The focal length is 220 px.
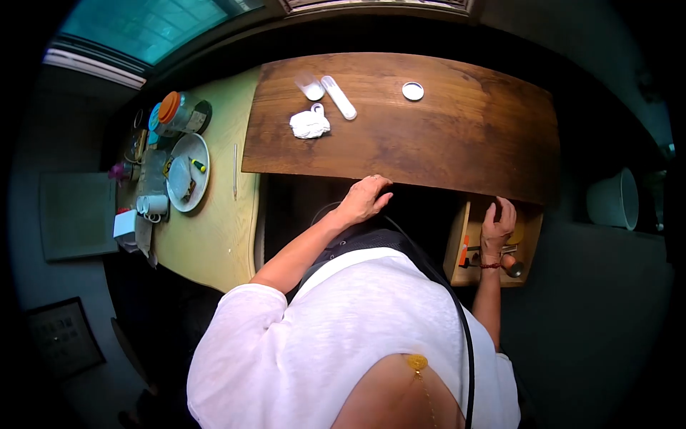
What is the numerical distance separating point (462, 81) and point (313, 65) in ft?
1.29

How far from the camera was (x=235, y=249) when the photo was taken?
27.30 inches

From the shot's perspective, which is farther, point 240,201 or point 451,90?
point 240,201

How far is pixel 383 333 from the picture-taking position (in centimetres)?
19.4

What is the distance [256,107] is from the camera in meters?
0.54

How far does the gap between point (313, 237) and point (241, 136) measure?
1.640ft

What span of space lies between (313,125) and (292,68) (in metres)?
0.21

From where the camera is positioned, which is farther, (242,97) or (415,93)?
(242,97)

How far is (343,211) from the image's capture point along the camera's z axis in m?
0.41

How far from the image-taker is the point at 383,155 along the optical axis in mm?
473

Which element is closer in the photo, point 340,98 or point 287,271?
point 287,271

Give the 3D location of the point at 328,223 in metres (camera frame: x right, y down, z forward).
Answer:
(-0.030, 0.021, 0.399)

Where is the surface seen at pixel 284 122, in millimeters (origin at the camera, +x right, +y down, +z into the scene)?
(-155, -232, 520)

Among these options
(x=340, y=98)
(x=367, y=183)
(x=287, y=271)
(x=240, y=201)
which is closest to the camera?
(x=287, y=271)

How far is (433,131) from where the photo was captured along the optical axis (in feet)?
1.47

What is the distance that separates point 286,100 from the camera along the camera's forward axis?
0.52 metres

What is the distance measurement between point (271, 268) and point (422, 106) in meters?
0.47

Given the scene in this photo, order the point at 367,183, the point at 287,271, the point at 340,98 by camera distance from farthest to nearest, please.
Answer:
1. the point at 340,98
2. the point at 367,183
3. the point at 287,271

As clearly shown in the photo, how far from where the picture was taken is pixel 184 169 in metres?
0.65

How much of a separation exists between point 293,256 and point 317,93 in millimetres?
376

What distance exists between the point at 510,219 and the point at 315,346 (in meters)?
0.41

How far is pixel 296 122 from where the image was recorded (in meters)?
0.50

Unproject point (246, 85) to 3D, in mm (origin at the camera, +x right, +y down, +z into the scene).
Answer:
(-403, -519, 723)
